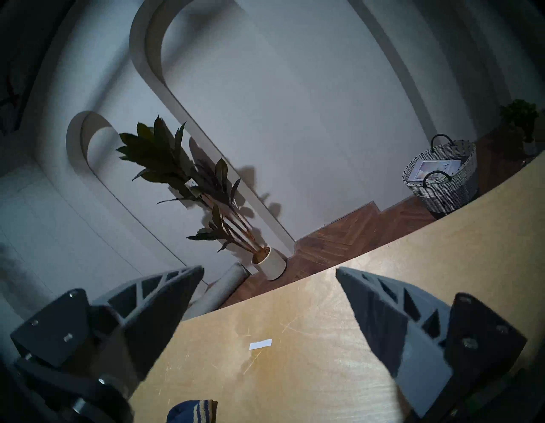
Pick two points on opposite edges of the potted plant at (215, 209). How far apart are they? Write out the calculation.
True size ≈ 146.7 cm
Opposite edges: (136, 126), (279, 276)
Apparent size = sqrt((279 - 136)^2 + (276 - 126)^2) = 207 px
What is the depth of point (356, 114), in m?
1.243
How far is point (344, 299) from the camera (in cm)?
27.0
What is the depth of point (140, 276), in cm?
232.6
